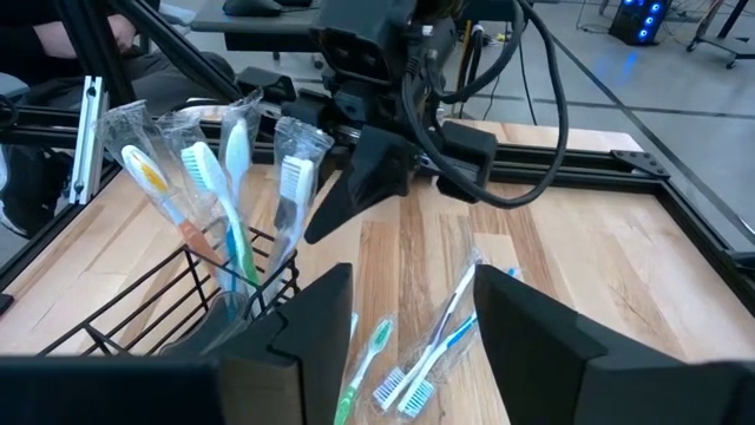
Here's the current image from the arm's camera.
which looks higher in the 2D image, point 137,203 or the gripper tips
point 137,203

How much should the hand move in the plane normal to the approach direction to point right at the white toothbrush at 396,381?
right 0.4 centimeters; down 17.3 centimeters

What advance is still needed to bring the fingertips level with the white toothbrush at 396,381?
13.9 centimeters

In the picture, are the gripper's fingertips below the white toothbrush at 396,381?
no

